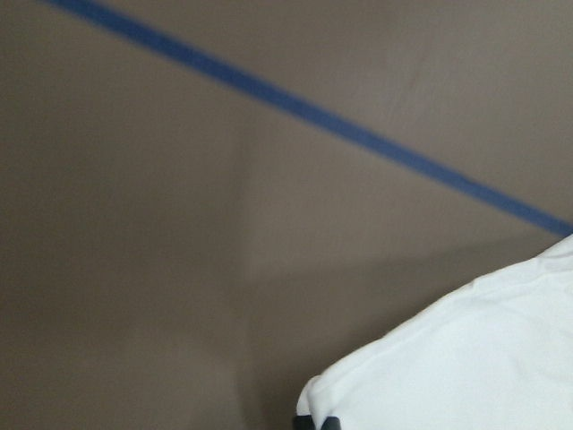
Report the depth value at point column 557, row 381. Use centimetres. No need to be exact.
25 cm.
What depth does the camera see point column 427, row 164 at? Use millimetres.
237 mm.
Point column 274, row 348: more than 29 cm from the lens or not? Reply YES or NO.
NO.
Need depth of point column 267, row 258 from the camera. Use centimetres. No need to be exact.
21 cm.
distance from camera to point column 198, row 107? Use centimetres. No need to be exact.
20 cm.
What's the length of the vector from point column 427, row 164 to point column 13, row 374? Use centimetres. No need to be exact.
22 cm.
